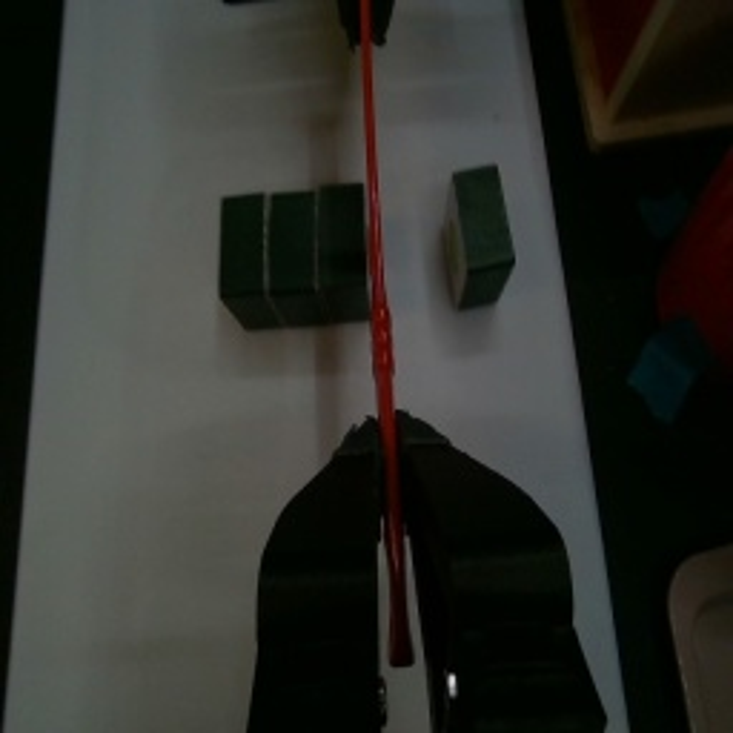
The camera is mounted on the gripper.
A string stretched from the spot at (236, 73) to the spot at (413, 462) would measure two hundred thirty-one millimetres.
A string stretched from the spot at (425, 468) to the spot at (594, 657) would measure one hundred forty-four millimetres.
A string stretched from the spot at (181, 671) to the spot at (516, 462) would measure one hundred sixty-five millimetres.
The range from the camera to the spot at (236, 73) is two hundred fifty-eight millimetres.
The depth of the spot at (413, 462) is one hundred millimetres.
Between the spot at (181, 671) and the spot at (193, 213), the one that lies farther from the camera is the spot at (193, 213).
